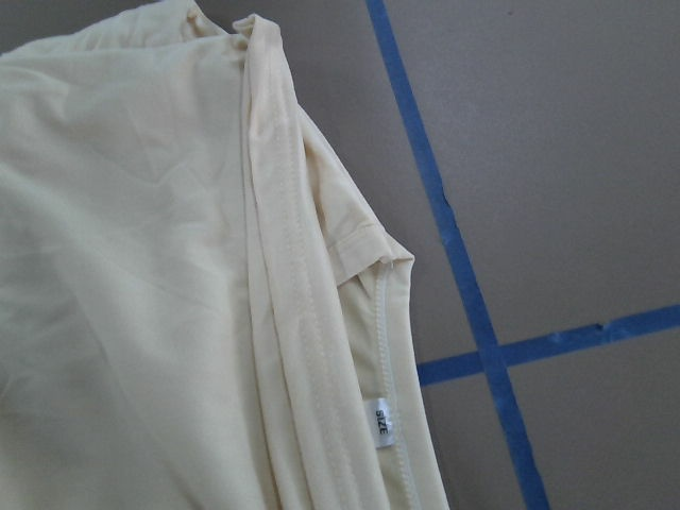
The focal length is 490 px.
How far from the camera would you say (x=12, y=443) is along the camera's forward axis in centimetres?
22.0

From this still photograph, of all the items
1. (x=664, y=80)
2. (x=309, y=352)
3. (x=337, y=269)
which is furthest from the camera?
(x=664, y=80)

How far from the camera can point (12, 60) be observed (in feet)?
0.875

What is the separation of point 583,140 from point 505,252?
3.00 inches

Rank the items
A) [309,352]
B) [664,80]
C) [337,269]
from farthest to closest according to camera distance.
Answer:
[664,80] → [337,269] → [309,352]

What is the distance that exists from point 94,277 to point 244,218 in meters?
0.075

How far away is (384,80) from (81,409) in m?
0.224

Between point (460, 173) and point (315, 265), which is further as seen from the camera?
point (460, 173)

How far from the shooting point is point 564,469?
207 mm

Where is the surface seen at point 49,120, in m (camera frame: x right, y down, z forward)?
(-0.153, -0.069, 0.256)

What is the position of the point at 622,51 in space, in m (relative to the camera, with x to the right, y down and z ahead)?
(0.155, -0.112, 0.271)

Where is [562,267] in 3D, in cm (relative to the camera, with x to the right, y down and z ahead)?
(10.6, 0.7, 23.5)

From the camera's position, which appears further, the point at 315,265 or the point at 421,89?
the point at 421,89

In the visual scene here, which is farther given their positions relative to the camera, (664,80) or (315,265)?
(664,80)

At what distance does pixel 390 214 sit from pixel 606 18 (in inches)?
6.77

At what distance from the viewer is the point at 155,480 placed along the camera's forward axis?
0.679 feet

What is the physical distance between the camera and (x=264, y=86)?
25.2 centimetres

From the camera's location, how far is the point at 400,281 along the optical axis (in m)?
0.234

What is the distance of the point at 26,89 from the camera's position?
260mm

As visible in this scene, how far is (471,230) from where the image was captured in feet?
0.801

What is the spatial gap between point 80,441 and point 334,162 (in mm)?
175

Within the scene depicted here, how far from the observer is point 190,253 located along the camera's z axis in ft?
0.761

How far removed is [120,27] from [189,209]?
4.78 inches
